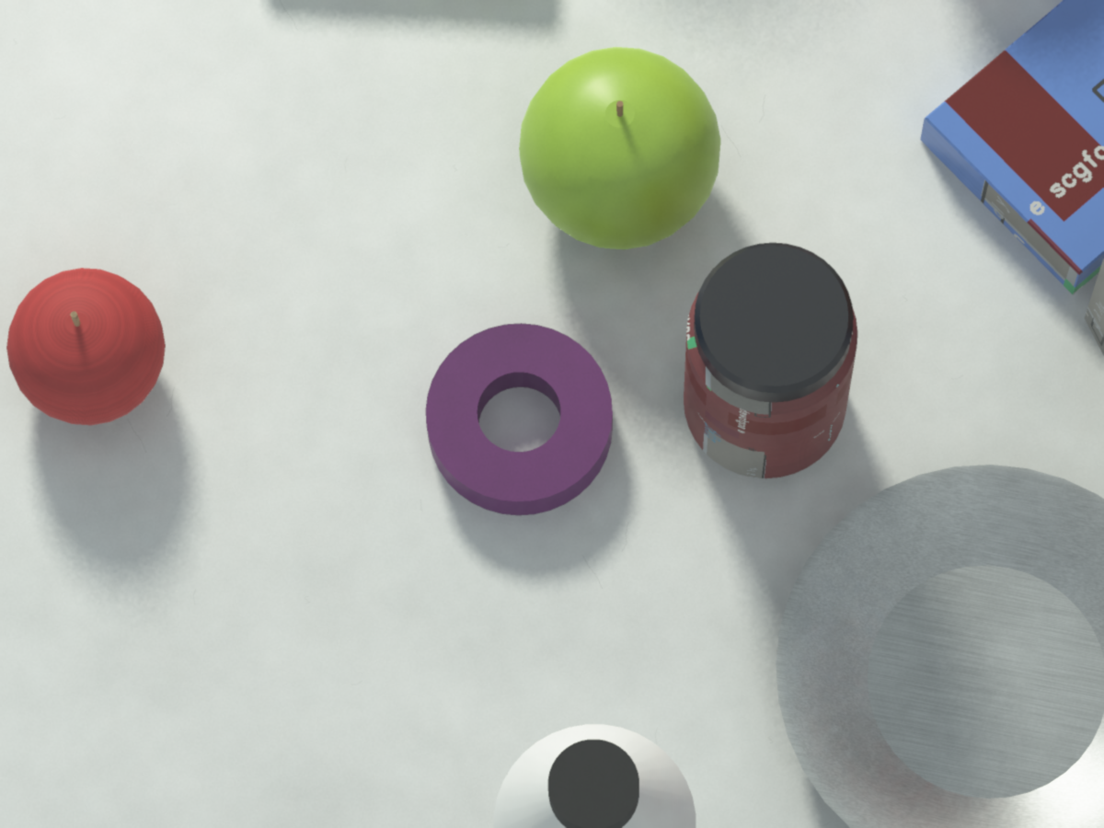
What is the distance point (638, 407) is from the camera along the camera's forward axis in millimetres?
1613

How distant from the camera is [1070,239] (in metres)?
1.604

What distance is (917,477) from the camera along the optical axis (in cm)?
158.1

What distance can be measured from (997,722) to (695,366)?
18.1 centimetres

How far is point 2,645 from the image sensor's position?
158.8 centimetres

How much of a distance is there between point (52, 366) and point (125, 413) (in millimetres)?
38

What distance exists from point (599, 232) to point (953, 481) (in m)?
0.164

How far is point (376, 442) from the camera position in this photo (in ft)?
5.281

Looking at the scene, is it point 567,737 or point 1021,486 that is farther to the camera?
point 1021,486

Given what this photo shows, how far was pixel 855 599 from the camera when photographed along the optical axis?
1577 mm

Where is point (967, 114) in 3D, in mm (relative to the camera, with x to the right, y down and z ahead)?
(161, -116, 1621)

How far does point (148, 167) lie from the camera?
1646 mm

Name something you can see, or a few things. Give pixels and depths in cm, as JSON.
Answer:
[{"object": "jar", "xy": [769, 360], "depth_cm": 150.5}]

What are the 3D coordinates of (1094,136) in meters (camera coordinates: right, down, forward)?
(0.210, -0.107, 1.617)

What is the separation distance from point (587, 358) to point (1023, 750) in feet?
0.730

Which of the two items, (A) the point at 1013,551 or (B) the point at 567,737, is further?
(A) the point at 1013,551

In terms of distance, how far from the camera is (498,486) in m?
1.584
